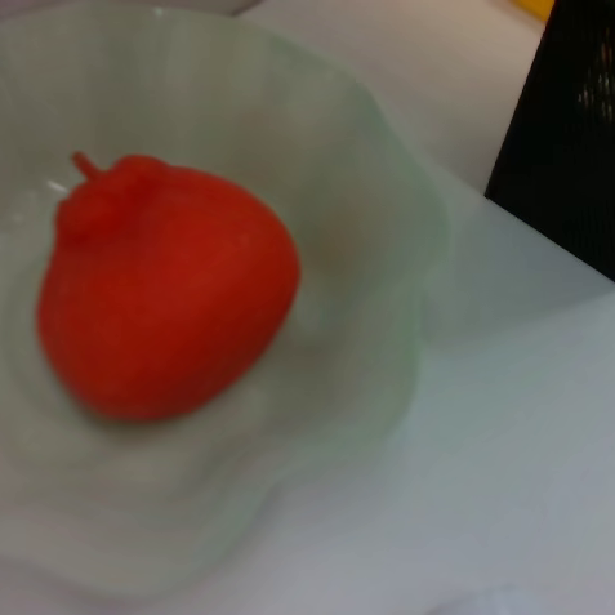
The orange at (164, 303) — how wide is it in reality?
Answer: 76 millimetres.
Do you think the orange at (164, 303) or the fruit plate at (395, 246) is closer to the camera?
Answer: The orange.
